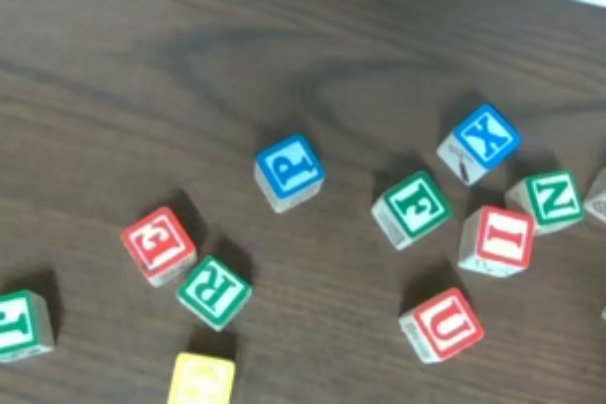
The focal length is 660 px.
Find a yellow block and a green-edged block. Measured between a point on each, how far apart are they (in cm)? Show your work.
Yellow block: at (204, 372), depth ≈ 33.5 cm
Green-edged block: at (216, 290), depth ≈ 34.4 cm
Difference across the image ≈ 4.2 cm
Depth difference = 34.4 - 33.5 = 0.9 cm
Straight-line distance = √(difference across the image² + depth difference²) = √(4.2² + 0.9²) = 4.3 cm
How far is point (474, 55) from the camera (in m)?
0.413
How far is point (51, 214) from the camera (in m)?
0.378
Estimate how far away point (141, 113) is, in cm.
39.4
